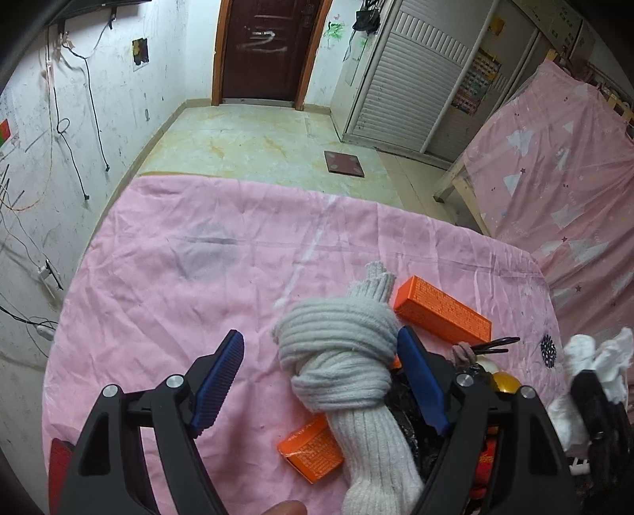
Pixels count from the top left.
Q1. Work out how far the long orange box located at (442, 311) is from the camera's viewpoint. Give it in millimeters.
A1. 163

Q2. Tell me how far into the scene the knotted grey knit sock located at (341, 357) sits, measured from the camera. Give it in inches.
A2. 3.8

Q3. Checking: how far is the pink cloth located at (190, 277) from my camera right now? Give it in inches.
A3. 6.0

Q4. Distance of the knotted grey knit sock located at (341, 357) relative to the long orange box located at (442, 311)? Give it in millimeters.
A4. 106

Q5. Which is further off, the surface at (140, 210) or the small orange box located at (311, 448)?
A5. surface at (140, 210)

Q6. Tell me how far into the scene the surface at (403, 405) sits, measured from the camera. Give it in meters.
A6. 0.098

